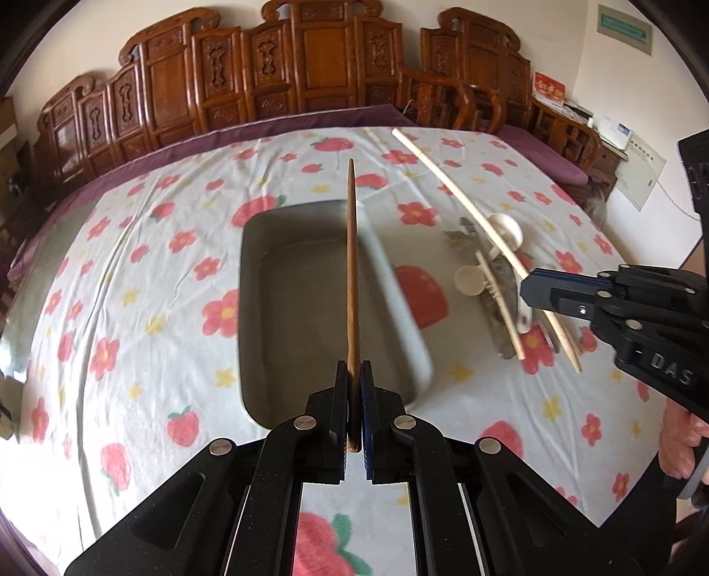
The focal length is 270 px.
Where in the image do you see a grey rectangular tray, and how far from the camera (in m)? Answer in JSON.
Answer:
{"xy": [301, 319], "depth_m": 0.245}

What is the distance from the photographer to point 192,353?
0.725 ft

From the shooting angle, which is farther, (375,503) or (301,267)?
(301,267)

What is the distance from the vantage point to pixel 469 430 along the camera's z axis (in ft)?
0.619

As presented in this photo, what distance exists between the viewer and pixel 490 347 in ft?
0.763

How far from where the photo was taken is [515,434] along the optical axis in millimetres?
183

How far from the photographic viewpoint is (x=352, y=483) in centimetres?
16.6

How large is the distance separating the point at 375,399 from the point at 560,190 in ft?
2.142

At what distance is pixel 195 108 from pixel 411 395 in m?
1.316

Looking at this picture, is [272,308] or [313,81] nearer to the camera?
[272,308]

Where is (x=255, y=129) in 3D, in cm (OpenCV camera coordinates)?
(-37.6, -65.8, 84.0)

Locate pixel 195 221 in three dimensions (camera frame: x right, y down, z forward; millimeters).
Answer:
(-229, -115, 334)

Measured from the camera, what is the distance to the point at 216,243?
305 millimetres

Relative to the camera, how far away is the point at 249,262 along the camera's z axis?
242 millimetres

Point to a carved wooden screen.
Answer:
(310, 67)

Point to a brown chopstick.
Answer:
[351, 266]

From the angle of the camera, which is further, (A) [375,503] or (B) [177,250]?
(B) [177,250]

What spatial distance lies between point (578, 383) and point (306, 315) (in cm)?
29.3

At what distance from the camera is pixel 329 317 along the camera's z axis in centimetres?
24.7

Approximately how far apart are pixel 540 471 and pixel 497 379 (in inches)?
3.91
